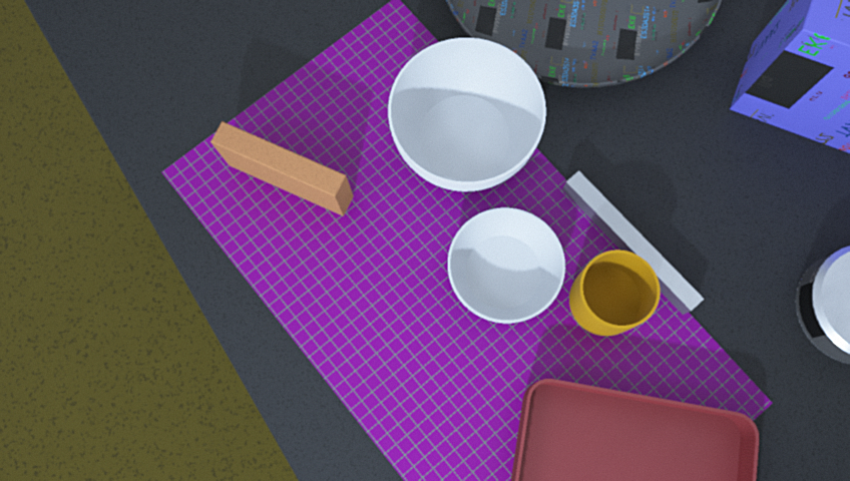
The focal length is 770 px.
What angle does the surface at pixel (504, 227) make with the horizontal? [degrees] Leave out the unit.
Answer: 55
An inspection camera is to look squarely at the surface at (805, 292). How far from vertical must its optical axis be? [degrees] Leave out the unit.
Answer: 90
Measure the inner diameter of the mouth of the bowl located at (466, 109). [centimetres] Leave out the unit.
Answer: 11.0
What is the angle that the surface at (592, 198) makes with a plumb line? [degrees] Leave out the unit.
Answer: 89
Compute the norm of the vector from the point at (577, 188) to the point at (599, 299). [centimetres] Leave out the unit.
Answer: 8.4
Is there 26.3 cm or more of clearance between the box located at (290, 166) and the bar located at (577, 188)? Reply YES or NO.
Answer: NO
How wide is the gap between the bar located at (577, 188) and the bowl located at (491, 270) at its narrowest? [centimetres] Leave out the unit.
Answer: 3.9
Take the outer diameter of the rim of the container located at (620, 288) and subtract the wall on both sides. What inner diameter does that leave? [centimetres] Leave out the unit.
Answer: 5.1
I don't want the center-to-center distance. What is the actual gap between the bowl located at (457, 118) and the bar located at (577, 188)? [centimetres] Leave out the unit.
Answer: 3.6
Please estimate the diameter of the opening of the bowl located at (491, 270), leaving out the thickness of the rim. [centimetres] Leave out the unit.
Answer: 8.1
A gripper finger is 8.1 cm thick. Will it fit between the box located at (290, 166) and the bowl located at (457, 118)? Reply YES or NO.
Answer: NO
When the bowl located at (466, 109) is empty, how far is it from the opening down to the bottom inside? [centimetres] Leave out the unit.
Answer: 5.3
